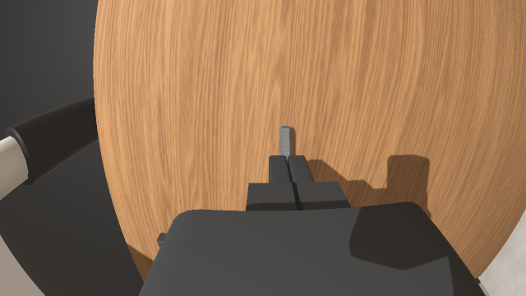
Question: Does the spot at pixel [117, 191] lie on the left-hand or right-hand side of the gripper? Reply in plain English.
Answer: From the hand's current position, the spot at pixel [117, 191] is to the left.

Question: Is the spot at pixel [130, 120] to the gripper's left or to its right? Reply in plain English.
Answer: To bring the tool in line with the spot at pixel [130, 120], nudge it left.

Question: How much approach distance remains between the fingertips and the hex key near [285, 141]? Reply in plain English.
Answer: The remaining forward travel before the fingers are even with the hex key near [285, 141] is 2.0 centimeters.

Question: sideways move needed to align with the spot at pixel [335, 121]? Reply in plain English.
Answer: Centering the tool tip on the spot at pixel [335, 121] calls for a sideways translation of 4.2 centimeters right.

